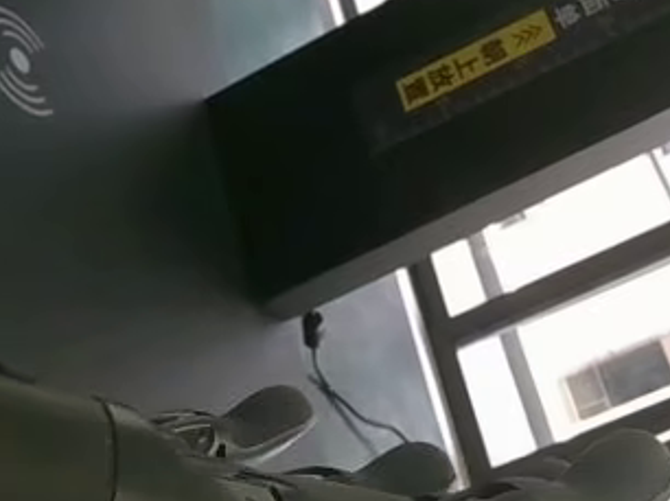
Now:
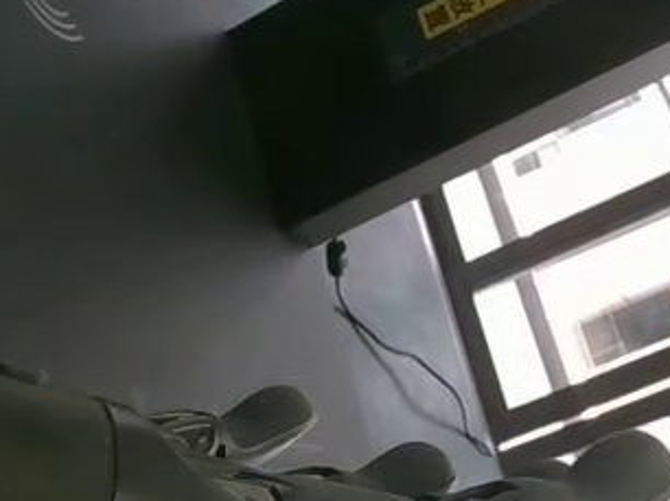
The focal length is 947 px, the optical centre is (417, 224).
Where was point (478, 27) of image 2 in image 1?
[457, 99]
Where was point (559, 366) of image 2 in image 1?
[544, 422]
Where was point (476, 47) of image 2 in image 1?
[456, 119]
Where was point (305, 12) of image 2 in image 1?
[284, 80]
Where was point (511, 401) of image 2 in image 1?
[494, 460]
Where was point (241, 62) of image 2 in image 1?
[219, 130]
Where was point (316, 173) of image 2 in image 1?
[293, 245]
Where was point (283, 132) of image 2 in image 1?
[260, 202]
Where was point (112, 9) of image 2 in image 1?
[86, 81]
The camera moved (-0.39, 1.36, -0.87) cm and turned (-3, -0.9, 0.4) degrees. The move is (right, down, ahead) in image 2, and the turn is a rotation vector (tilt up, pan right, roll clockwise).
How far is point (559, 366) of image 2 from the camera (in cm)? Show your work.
Same point in image 1: (544, 422)
Lens distortion: small
With the camera's turn undone = (544, 422) rotated by (3, 0.9, -0.4) degrees = (559, 370)
Shift in y = 370 - 366 = 4 px, too small to triangulate
Depth by eye ≈ 339.4 cm
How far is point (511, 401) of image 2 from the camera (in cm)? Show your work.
Same point in image 1: (494, 460)
Lens distortion: small
With the camera's turn undone = (494, 460) rotated by (3, 0.9, -0.4) degrees = (509, 408)
Shift in y = 408 - 401 = 7 px, too small to triangulate
Depth by eye ≈ 343.9 cm
